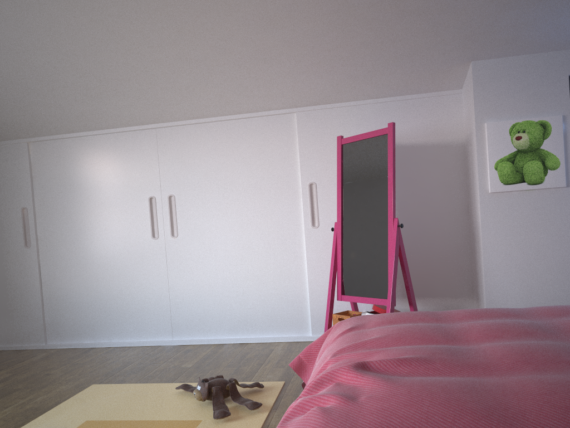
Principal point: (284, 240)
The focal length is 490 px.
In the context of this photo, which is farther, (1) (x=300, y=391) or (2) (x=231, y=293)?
(2) (x=231, y=293)

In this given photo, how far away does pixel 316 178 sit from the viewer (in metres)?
3.69

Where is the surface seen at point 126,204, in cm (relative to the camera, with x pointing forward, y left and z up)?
(398, 128, 30)

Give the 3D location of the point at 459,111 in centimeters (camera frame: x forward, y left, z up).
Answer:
(350, -124, 92)

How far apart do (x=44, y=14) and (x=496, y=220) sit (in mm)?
2854

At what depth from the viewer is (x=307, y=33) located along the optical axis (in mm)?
2779

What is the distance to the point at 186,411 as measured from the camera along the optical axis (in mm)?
2457

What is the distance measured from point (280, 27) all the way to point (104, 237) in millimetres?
2274

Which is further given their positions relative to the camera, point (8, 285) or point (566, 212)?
point (8, 285)

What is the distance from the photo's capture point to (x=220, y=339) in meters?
3.89

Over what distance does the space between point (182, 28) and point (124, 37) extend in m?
0.34

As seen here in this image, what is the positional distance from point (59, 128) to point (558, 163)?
11.8 feet

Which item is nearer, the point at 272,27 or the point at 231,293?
the point at 272,27

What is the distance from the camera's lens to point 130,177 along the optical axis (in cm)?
397

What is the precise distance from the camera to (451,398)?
1160 millimetres

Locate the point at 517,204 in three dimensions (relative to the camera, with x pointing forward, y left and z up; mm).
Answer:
(3116, -1469, 230)

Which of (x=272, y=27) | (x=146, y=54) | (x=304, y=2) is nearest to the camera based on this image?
(x=304, y=2)

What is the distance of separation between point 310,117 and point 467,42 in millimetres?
1195

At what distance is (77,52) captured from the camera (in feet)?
9.50

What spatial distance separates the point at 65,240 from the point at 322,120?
232 centimetres

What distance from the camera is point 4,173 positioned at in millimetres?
4141

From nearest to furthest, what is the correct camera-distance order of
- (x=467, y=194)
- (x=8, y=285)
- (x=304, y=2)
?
(x=304, y=2), (x=467, y=194), (x=8, y=285)

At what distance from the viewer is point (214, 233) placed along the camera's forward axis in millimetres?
3870
